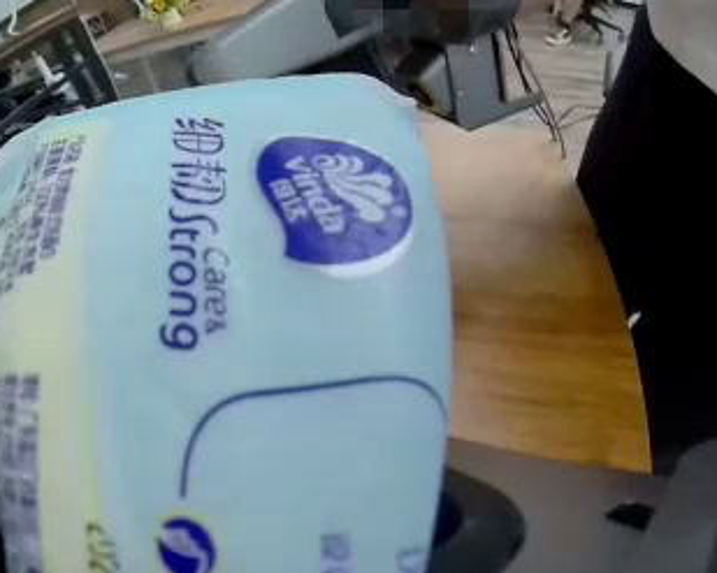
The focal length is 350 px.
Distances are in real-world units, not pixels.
The vector from pixel (193, 254) to pixel (495, 430) has a length of 239mm.
The camera's distance to pixel (502, 402) comes out to 246mm.
Out of pixel (386, 254) and pixel (249, 73), the one further from the camera is pixel (249, 73).
In this image, the depth of pixel (193, 254) is roughly 53mm.
In this image, the depth of pixel (520, 184) is roughly 372mm.
Seen from the camera, of pixel (495, 430) and pixel (263, 19) the further one is pixel (495, 430).
The direct distance between pixel (520, 184) and pixel (386, 254) works out to 361mm.
